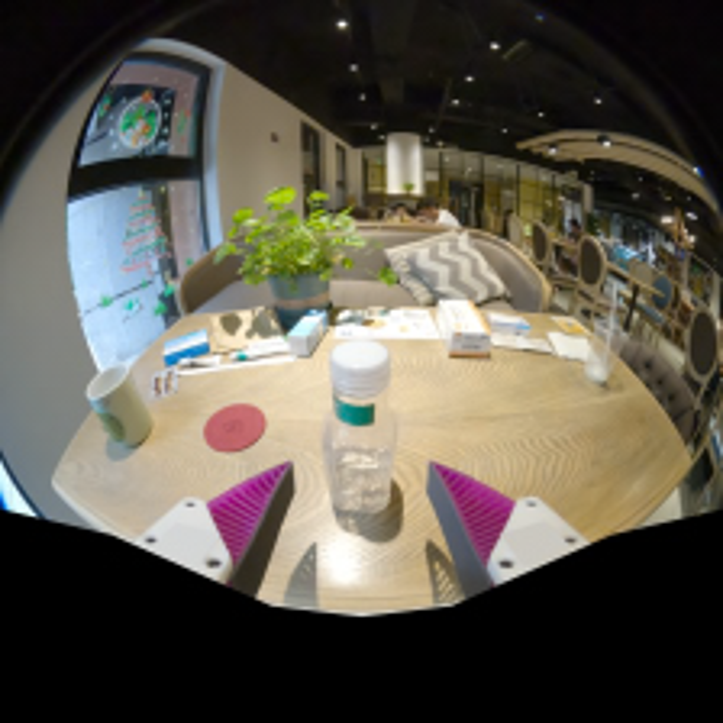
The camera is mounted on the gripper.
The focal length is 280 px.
Operator: Which of these two is further from the camera: the point at x=563, y=185, the point at x=146, y=298?
A) the point at x=563, y=185
B) the point at x=146, y=298
Robot: A
Operator: Tell me: the point at x=585, y=311 or the point at x=376, y=582, which is nearer the camera?
A) the point at x=585, y=311
B) the point at x=376, y=582
Robot: B
Operator: Depth to the point at x=434, y=137, please.
A) 7.9 metres
B) 4.2 metres
Robot: B
